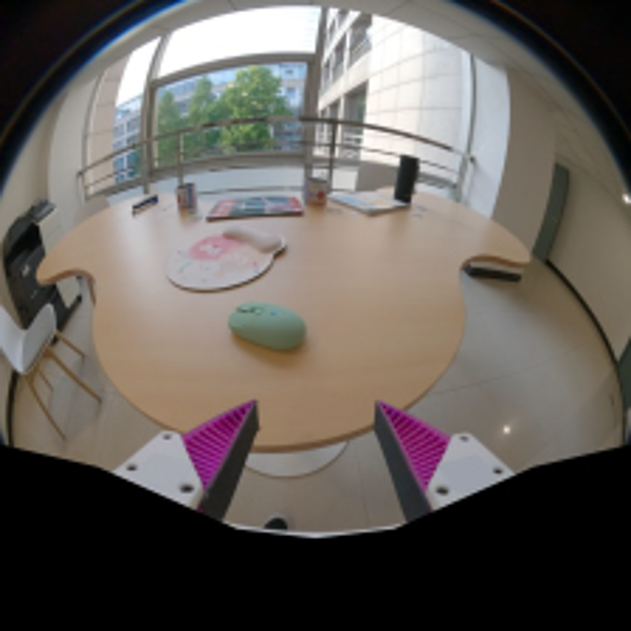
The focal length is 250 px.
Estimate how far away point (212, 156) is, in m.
1.671
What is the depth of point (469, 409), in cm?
102.3
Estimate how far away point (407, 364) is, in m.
0.292
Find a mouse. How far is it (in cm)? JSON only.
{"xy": [274, 328], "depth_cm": 28.9}
